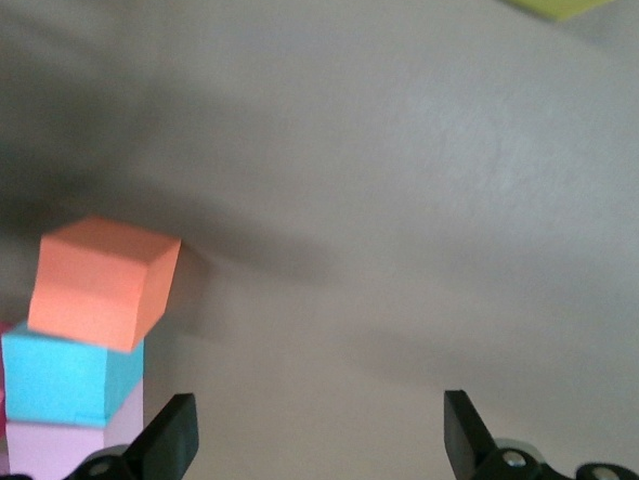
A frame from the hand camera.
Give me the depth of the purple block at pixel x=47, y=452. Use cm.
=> 26.7 cm
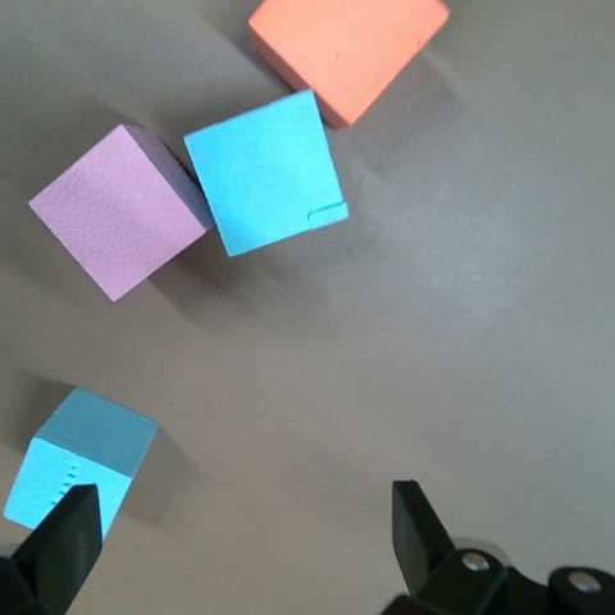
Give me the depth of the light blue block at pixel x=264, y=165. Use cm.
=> 22.7 cm
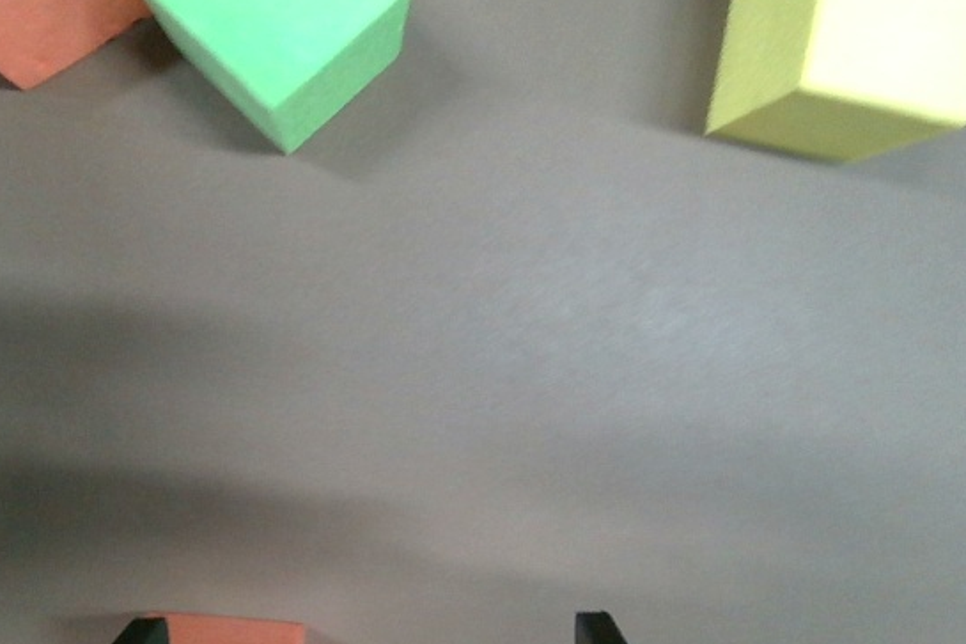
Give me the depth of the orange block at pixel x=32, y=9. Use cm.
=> 21.6 cm
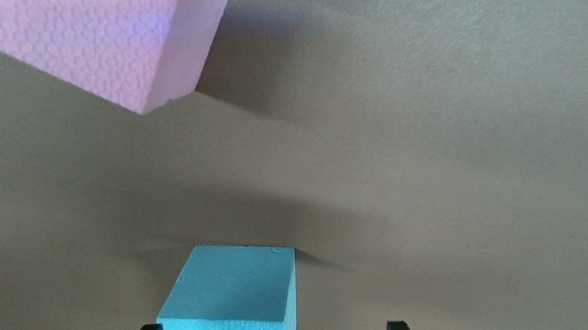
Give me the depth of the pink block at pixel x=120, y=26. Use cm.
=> 11.6 cm
